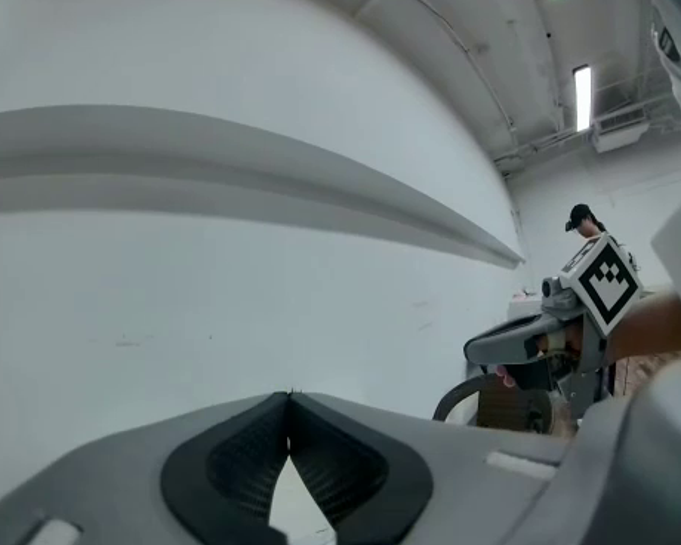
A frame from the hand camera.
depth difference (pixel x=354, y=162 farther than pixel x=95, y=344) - 37.1cm
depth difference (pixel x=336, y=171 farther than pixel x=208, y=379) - 25.9cm
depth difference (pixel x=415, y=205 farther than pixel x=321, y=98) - 39.9cm
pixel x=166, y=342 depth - 36.2cm
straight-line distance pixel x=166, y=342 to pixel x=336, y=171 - 65.3cm
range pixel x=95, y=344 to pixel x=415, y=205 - 118.5cm
